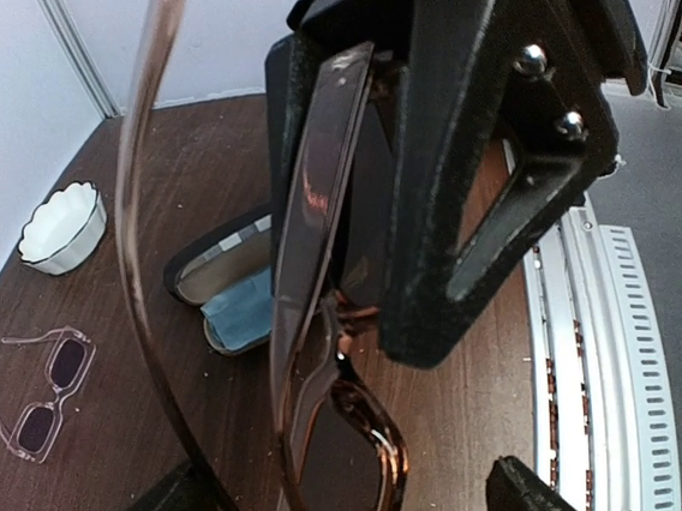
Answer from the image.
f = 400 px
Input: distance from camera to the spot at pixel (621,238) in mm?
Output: 345 mm
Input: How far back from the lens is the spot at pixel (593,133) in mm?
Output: 77 mm
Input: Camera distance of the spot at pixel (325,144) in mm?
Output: 90 mm
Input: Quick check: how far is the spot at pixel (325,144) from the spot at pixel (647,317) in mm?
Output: 355 mm
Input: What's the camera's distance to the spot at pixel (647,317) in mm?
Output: 291 mm
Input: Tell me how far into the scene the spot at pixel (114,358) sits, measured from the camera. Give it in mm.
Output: 353 mm
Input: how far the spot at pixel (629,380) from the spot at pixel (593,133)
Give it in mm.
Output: 291 mm
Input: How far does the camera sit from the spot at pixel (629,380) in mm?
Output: 263 mm
